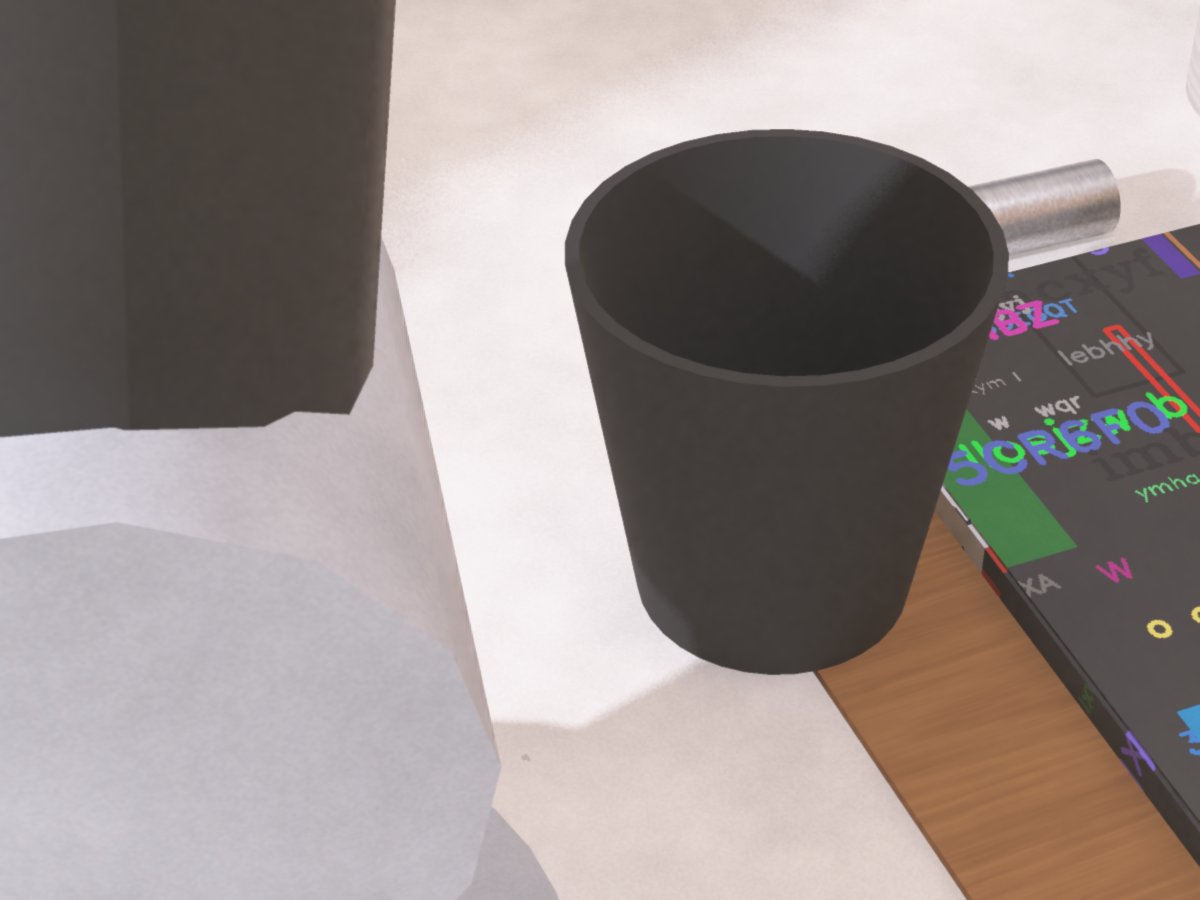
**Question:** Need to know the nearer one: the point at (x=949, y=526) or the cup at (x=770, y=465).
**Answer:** The cup at (x=770, y=465).

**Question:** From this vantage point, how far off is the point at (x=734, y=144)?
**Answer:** 0.449 m.

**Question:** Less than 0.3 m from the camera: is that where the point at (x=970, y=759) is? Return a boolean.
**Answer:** False

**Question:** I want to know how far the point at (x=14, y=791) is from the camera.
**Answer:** 0.240 m.

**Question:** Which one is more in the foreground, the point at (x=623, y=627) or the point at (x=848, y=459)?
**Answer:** The point at (x=848, y=459).

